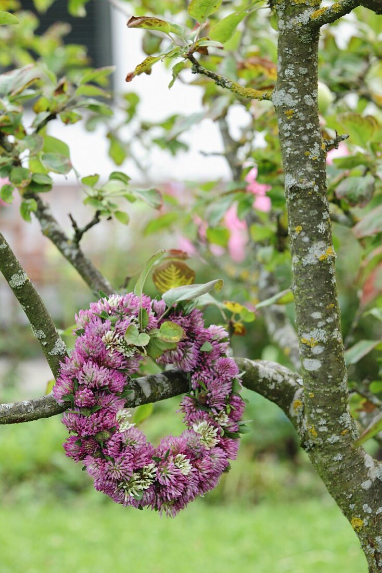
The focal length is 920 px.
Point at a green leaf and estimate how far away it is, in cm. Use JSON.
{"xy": [190, 291], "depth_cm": 95.9}
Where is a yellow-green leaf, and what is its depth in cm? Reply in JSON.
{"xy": [172, 275], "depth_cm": 112.0}
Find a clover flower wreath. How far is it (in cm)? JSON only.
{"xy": [109, 393], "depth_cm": 91.0}
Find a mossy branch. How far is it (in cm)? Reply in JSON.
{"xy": [70, 248], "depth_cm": 126.0}
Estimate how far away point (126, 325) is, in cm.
93.2
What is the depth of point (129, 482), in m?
0.900
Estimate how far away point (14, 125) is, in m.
1.177
